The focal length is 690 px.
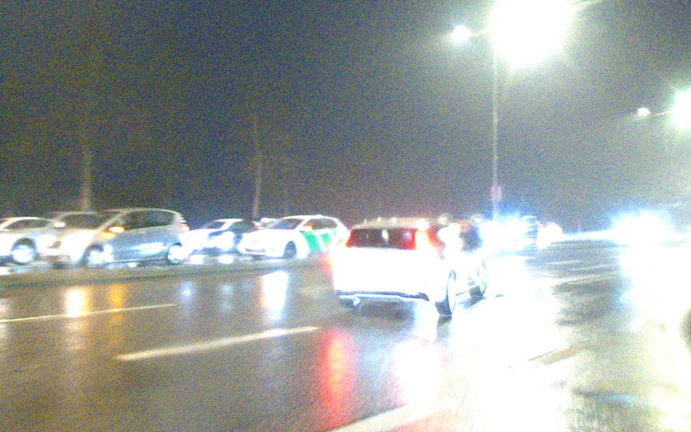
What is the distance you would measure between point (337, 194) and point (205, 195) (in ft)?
45.7

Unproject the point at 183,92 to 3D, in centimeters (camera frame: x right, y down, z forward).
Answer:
(-1140, -825, 4827)

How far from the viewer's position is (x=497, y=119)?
29523mm

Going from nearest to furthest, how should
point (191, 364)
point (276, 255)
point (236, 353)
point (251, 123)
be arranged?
point (191, 364)
point (236, 353)
point (276, 255)
point (251, 123)

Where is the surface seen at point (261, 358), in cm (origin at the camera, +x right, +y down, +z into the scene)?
(-89, 145, 736)

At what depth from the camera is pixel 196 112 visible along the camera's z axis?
161ft

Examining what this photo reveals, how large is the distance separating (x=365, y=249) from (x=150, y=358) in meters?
3.72

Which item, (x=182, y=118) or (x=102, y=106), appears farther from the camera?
(x=182, y=118)

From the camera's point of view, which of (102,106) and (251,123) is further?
(251,123)

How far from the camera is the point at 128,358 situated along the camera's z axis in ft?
23.4

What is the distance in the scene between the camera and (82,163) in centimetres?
3221

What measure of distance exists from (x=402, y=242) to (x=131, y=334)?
385 cm

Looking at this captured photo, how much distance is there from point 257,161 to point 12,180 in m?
15.1

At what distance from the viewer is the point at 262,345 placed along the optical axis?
7998 mm

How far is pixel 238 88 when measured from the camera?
1565 inches

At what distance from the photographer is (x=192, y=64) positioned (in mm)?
47550

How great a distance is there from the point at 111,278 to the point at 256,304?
4.61 m

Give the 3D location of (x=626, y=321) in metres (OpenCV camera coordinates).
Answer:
(4.20, 1.50, 10.24)

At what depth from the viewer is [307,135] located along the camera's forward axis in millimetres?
52586

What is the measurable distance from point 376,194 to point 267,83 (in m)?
21.9

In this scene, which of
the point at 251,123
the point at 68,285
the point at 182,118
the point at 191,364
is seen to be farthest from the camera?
the point at 182,118

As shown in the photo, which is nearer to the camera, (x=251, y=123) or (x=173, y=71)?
(x=251, y=123)

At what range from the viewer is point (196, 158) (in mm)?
48817
